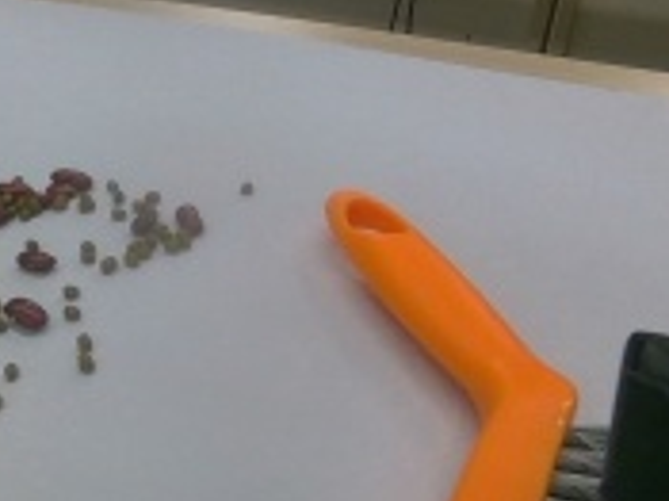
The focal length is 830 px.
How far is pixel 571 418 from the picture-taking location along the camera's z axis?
0.668 feet

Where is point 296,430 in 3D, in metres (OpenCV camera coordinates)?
(-0.009, 0.043, 0.199)

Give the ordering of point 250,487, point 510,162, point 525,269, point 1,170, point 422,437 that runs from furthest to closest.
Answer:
1. point 510,162
2. point 1,170
3. point 525,269
4. point 422,437
5. point 250,487

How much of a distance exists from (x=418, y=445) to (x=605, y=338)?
0.245ft

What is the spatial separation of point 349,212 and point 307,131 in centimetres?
9.6

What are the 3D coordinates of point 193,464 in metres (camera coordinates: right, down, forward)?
(-0.032, 0.049, 0.185)

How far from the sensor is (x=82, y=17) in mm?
474

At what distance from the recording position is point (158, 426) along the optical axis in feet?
0.639

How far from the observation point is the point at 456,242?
0.940 feet

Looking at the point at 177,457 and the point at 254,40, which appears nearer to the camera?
the point at 177,457

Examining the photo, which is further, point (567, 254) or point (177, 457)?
point (567, 254)

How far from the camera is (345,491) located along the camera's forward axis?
185 millimetres

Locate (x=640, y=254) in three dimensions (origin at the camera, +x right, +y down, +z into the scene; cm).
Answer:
(9.4, 0.2, 29.1)

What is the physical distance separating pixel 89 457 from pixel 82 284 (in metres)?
0.073

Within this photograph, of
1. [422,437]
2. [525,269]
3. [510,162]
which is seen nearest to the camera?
[422,437]

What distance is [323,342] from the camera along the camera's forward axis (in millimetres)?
230

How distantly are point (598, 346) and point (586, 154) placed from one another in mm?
129

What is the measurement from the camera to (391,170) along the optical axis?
0.330 metres

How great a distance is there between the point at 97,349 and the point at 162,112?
169 millimetres

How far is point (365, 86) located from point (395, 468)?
24.7 centimetres

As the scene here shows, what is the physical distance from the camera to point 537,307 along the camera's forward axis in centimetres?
25.7

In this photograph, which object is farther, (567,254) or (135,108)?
(135,108)

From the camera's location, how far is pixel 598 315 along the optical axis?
25.8 centimetres
